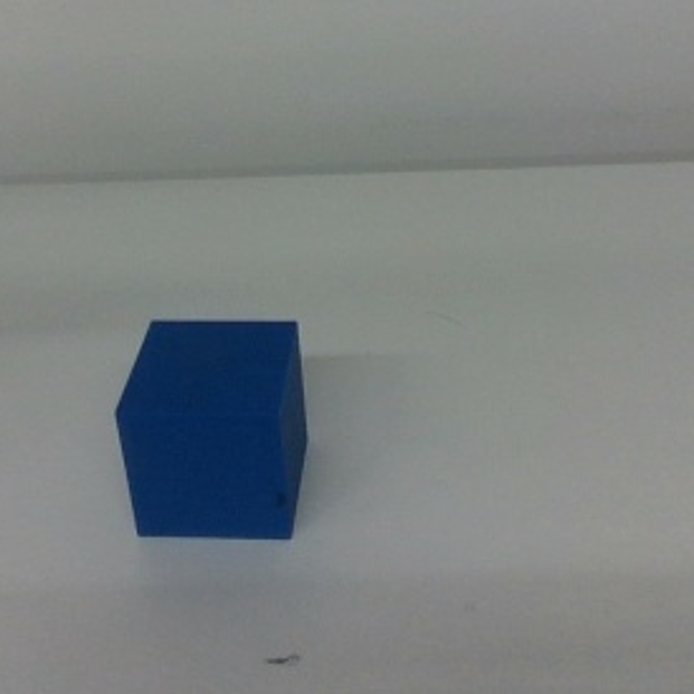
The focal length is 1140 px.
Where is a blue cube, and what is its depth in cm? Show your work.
Location: (214, 429)
Edge pixels: (211, 322), (211, 538)
Apparent size = 538 − 322 = 216 px
Real size ≈ 6.8 cm
Depth = focal length × real size ÷ apparent size = 1140 × 6.8 ÷ 216 = 35.9 cm
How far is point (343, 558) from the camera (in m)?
0.354
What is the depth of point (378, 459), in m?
0.395
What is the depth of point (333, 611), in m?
0.335
